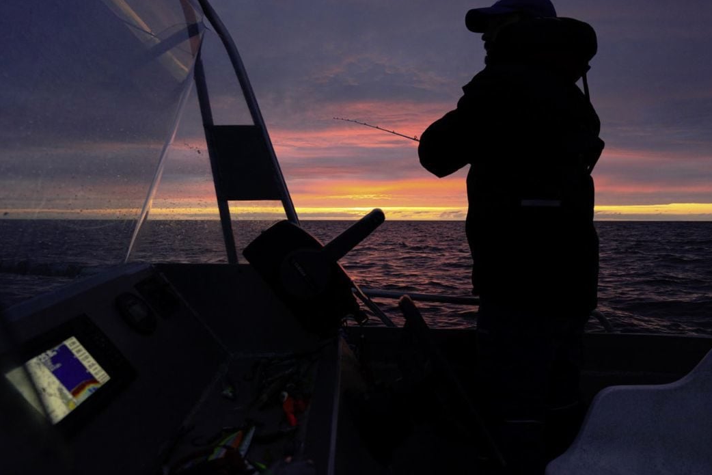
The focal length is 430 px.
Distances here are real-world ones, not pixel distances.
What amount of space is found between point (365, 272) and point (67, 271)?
1478 centimetres

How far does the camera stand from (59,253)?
1.51 metres

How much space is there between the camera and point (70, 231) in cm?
153

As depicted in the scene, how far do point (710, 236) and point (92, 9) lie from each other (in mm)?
74984

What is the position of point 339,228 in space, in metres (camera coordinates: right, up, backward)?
(-2.69, 1.44, -68.47)

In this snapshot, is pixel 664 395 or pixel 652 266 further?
pixel 652 266

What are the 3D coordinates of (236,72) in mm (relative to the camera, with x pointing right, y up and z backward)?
(-702, 969, -2512)

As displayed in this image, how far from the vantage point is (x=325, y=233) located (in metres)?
55.6

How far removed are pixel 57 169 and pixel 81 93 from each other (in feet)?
0.98

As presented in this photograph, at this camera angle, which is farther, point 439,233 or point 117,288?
point 439,233

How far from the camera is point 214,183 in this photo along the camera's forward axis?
251 centimetres

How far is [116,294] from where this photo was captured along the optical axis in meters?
1.59

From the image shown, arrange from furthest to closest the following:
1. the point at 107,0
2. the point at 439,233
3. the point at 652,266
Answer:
1. the point at 439,233
2. the point at 652,266
3. the point at 107,0

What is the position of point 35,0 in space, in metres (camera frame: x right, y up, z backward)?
(-0.90, 0.67, -1.19)

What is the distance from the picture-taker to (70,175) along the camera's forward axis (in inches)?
55.9

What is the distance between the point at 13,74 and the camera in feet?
3.47

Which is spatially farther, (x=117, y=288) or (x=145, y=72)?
(x=145, y=72)

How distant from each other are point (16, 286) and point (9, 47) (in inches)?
25.1

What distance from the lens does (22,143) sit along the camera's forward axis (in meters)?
1.12

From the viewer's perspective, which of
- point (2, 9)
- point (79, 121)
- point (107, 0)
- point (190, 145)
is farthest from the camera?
point (190, 145)

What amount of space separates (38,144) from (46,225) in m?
0.28

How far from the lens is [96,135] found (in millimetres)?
1571

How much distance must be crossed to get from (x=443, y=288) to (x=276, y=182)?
11072 mm
